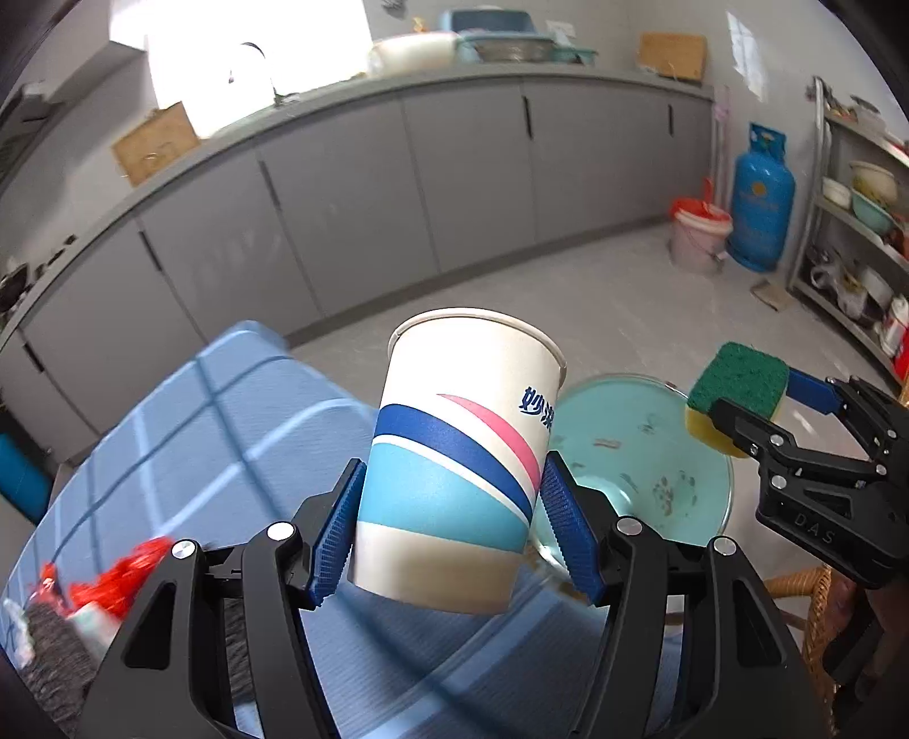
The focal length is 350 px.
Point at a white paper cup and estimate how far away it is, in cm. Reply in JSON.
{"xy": [475, 381], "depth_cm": 9.6}
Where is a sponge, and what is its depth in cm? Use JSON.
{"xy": [743, 376], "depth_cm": 15.1}
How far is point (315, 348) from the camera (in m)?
1.156
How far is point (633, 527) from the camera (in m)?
0.069
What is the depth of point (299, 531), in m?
0.074
